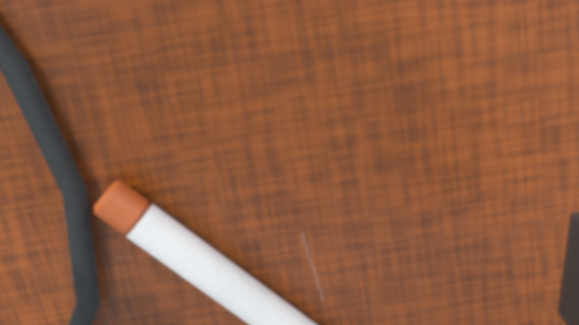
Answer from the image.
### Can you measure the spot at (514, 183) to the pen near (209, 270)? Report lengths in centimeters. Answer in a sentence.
A string stretched from the spot at (514, 183) to the pen near (209, 270) would measure 6.6 centimetres.

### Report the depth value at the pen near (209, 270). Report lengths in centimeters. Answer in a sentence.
The distance from the camera to the pen near (209, 270) is 12.7 centimetres.

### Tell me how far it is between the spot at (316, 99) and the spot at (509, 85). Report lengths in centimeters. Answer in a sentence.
The 3D distance between the spot at (316, 99) and the spot at (509, 85) comes to 3.8 centimetres.

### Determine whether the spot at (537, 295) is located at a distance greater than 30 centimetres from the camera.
No.

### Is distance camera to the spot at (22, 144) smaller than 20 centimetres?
Yes.

